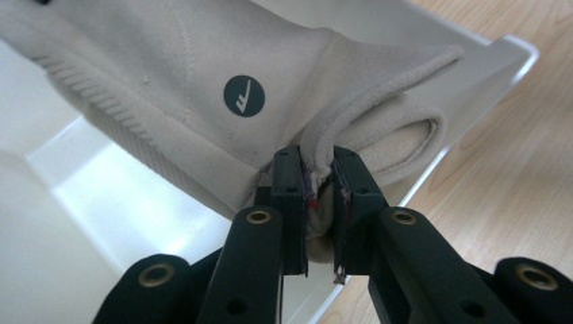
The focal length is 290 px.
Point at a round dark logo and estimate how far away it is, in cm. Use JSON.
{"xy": [243, 95], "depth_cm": 13.1}
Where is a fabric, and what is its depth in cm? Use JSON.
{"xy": [210, 84], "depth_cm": 12.8}
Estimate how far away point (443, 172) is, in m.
0.239
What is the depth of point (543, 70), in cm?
27.4
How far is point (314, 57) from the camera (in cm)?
13.9
